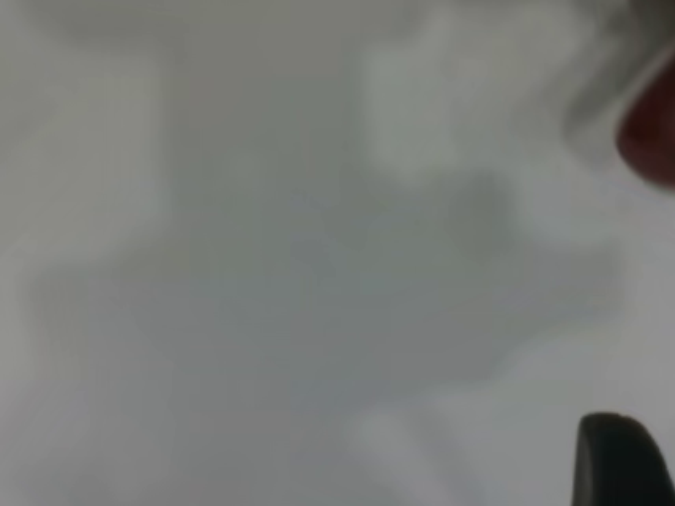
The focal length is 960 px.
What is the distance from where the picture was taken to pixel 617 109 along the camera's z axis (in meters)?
0.263

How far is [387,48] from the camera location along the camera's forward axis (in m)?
0.257

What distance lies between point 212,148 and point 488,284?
0.085 meters

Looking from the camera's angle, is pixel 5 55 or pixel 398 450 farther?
pixel 398 450

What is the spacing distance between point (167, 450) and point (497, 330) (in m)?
0.100

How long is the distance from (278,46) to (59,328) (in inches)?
3.80

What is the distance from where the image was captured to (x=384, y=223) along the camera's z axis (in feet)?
0.875

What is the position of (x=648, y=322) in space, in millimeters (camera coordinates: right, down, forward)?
(91, 20, 277)

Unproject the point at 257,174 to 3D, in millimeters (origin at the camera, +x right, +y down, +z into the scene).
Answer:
(-21, -21, 262)

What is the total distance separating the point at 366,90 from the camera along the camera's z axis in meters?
0.259

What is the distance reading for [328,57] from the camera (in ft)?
0.842

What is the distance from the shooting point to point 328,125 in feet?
0.854

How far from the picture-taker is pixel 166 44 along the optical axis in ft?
0.835

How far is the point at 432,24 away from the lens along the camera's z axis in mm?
256

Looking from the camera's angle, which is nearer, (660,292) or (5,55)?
(5,55)

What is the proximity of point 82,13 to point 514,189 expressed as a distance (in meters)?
0.122

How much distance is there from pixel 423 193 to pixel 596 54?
0.197 ft

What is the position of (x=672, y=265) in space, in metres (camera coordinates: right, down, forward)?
(0.096, 0.004, 0.273)

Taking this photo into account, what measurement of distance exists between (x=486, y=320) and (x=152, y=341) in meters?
0.094

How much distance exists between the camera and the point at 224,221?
265 mm

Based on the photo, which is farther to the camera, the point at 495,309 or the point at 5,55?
the point at 495,309
